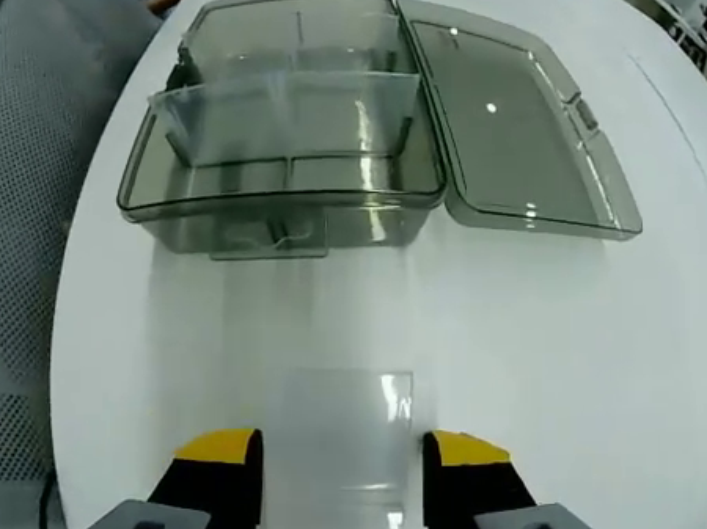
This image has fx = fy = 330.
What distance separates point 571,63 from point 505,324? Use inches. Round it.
11 in
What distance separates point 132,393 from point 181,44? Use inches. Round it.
7 in
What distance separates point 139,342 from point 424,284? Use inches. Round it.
5 in
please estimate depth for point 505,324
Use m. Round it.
0.14 m
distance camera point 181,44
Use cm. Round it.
13 cm
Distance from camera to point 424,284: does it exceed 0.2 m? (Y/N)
N
